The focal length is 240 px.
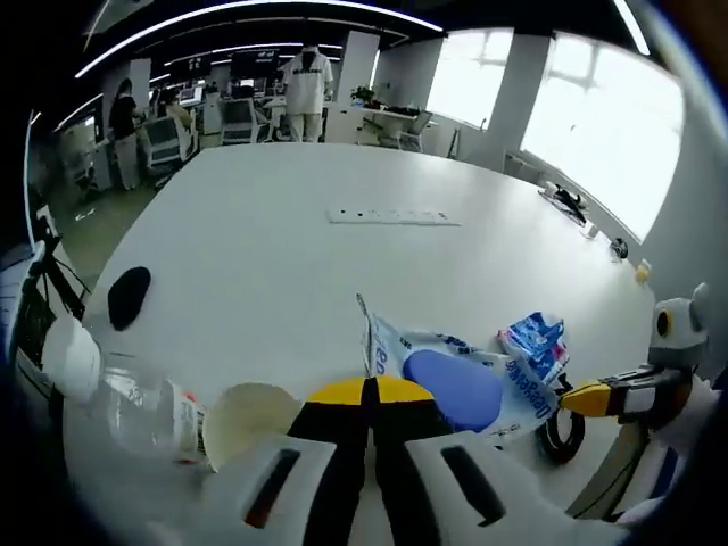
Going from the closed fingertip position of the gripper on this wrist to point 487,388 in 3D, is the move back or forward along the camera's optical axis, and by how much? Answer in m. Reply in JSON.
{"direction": "forward", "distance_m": 0.057}

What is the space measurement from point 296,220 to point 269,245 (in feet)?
0.276

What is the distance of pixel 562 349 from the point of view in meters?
0.278

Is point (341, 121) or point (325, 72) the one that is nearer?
point (325, 72)

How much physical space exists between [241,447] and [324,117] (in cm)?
323.5

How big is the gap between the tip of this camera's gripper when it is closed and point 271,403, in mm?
72

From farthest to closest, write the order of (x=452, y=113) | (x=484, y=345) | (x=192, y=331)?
(x=452, y=113) → (x=484, y=345) → (x=192, y=331)

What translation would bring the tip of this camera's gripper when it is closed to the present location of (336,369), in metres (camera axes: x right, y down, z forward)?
(-0.032, 0.051, 0.106)

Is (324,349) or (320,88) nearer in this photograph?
(324,349)

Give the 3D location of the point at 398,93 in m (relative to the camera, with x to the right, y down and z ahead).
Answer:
(0.667, -4.113, 4.447)

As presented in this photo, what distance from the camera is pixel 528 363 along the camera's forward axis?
9.23 inches

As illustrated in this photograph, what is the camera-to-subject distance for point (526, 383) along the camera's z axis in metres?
0.203

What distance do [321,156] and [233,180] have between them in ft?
1.031

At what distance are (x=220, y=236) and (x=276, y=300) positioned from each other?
18.1cm

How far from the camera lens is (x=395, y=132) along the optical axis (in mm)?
2989

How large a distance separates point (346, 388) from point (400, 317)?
20.6 centimetres

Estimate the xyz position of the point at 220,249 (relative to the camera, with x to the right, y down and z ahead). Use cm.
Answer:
(-23.5, -3.3, 32.3)

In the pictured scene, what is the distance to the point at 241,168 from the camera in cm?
56.6

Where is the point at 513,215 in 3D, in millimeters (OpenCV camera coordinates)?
(470, -180, 669)

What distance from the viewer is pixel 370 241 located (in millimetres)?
403

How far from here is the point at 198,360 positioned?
196 mm

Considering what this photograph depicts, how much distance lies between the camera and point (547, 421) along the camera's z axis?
0.617 feet

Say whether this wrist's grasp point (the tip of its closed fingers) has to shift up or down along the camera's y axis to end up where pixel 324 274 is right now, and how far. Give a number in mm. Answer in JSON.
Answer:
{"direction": "up", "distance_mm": 45}

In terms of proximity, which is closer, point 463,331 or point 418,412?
point 418,412

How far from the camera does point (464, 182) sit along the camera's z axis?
794 millimetres

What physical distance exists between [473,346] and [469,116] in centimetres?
382.5

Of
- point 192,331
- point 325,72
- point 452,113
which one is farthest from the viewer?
point 452,113
